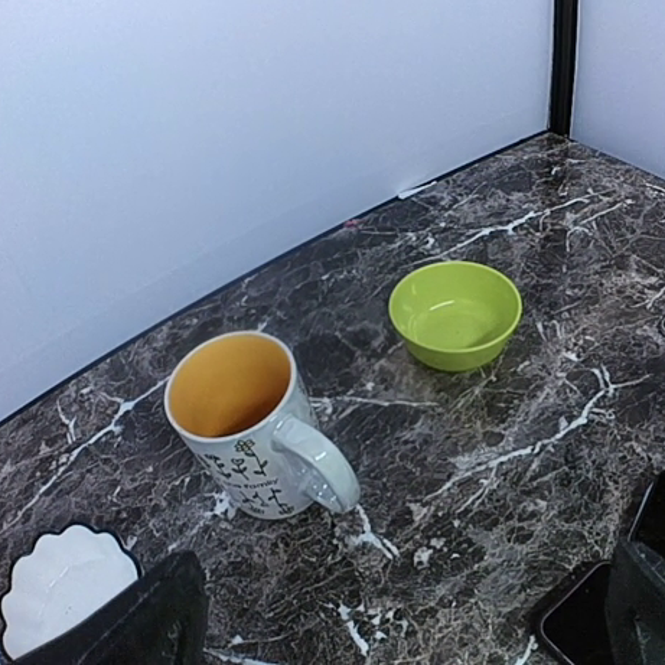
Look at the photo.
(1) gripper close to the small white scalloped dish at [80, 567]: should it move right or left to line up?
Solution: Left
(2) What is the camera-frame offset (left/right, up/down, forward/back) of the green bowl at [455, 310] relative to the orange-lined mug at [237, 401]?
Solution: 171 mm right, 68 mm up and 122 mm forward
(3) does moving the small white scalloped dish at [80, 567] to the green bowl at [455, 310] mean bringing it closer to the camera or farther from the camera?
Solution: Farther
